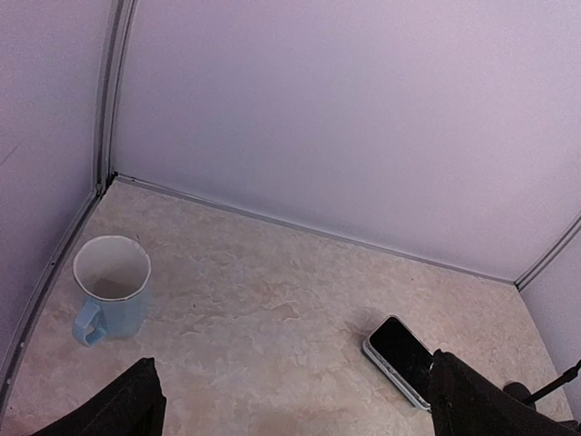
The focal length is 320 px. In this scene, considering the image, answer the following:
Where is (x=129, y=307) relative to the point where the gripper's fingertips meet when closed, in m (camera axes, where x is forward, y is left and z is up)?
(0.186, 0.161, -0.036)

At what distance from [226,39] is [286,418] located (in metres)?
0.517

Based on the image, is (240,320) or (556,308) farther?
(556,308)

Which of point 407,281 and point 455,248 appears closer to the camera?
point 407,281

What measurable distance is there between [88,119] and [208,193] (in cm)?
26.0

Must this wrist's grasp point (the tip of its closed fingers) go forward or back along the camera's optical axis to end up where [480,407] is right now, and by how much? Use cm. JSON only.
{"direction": "back", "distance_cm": 3.3}

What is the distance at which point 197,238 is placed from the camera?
19.90 inches

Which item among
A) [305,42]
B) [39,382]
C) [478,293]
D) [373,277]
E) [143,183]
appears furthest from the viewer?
[478,293]

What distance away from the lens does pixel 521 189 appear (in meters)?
0.612

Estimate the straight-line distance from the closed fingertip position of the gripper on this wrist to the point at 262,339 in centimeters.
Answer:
34.4

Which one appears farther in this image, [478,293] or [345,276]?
[478,293]

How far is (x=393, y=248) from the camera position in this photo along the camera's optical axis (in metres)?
0.697

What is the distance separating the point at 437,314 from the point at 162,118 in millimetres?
634

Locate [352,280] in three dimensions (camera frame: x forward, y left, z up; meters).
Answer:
(0.573, -0.112, -0.112)

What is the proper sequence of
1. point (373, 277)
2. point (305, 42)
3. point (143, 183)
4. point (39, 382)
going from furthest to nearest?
point (373, 277), point (143, 183), point (305, 42), point (39, 382)

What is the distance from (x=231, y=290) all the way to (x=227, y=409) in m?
0.178

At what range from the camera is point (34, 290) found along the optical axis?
34.6 cm

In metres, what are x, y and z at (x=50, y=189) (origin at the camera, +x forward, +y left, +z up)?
(0.353, 0.331, 0.040)

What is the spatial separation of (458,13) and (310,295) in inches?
20.38

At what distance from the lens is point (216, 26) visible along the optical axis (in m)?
0.397

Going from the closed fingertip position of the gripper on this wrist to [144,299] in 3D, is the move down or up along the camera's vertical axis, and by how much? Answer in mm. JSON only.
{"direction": "down", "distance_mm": 32}

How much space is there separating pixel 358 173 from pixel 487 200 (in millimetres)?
327

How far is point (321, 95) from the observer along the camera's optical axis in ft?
1.570

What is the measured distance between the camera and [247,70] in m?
0.446

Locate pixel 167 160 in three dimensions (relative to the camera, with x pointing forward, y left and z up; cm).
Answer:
(53.8, 22.1, 10.4)

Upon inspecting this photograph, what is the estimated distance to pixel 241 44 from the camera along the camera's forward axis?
418 millimetres

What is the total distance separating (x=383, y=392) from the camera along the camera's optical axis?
1.351 feet
